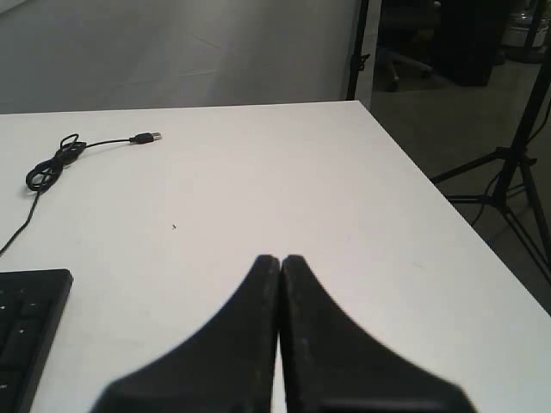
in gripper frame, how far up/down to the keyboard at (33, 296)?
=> 4.1 in down
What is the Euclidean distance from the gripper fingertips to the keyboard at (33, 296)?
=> 10.1 in
